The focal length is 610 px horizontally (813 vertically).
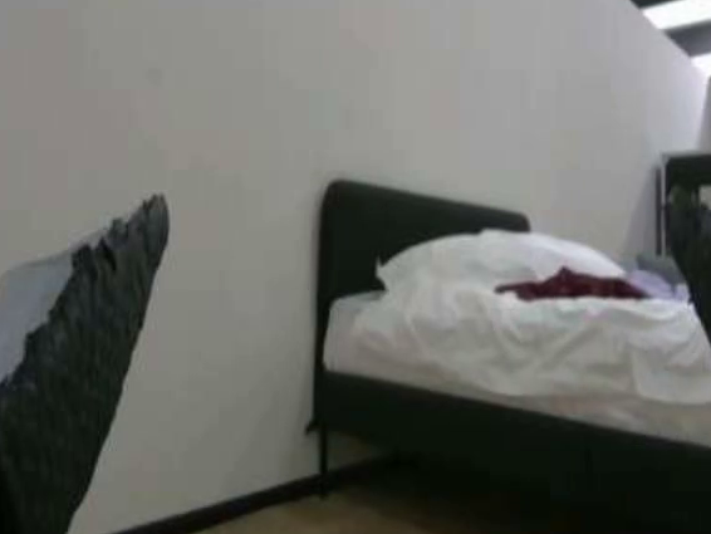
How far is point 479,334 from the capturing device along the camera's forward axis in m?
1.672

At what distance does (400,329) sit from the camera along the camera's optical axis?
186.2cm

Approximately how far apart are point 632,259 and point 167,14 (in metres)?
3.284

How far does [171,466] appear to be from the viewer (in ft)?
5.828

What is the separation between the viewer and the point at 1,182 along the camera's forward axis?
1431 millimetres

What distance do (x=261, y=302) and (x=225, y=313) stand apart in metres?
0.134

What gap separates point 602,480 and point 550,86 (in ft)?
6.887

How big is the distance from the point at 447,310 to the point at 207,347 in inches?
27.90

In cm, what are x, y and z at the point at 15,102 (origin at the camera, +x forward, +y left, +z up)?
(144.1, 79.4, 29.0)

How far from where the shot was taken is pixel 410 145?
7.925 ft

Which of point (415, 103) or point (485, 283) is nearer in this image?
point (485, 283)

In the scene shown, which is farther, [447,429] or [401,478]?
[401,478]

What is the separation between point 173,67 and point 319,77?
21.27 inches

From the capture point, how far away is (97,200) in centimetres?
158.8

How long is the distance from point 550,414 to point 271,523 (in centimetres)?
88.4

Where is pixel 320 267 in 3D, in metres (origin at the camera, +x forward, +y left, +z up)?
(2.126, 0.116, 0.002)

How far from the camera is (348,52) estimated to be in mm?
2166

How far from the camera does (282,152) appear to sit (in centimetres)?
198.5

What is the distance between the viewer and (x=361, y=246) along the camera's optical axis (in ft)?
7.235

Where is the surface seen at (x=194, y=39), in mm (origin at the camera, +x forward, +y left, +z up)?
(1748, 461, 490)
